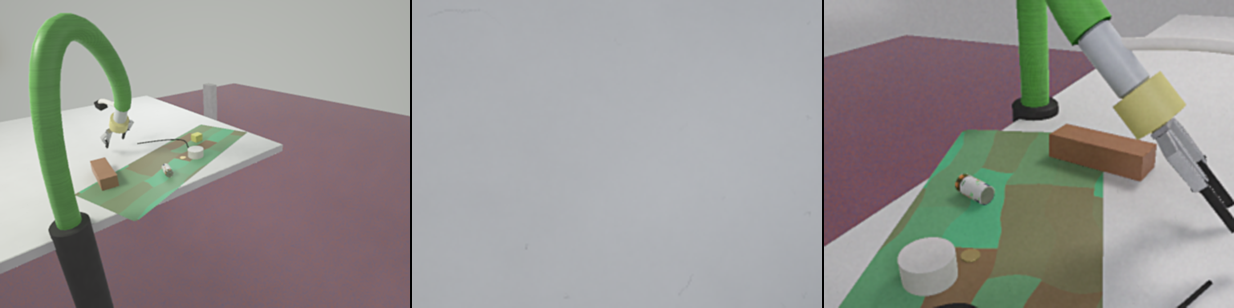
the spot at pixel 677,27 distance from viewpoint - 22.4 cm
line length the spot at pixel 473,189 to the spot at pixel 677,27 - 10.1 cm
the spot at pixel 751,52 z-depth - 23.4 cm
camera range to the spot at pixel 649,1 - 22.3 cm
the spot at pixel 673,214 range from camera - 19.7 cm
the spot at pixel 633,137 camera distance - 20.1 cm
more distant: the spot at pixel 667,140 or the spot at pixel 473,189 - The spot at pixel 667,140
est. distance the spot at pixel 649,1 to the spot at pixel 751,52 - 4.4 cm
